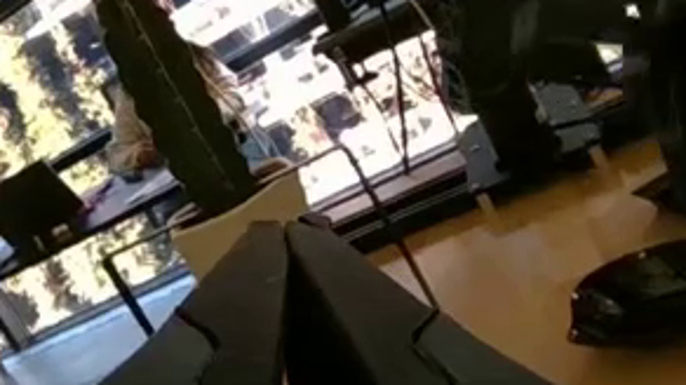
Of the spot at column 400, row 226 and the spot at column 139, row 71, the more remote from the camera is the spot at column 400, row 226.
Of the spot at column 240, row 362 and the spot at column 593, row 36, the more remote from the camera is the spot at column 593, row 36.
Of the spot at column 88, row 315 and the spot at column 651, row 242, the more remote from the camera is the spot at column 88, row 315.
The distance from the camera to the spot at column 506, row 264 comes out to 647 mm.
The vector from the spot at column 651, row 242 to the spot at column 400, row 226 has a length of 270 mm.
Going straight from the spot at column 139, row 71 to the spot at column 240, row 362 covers 599 mm.
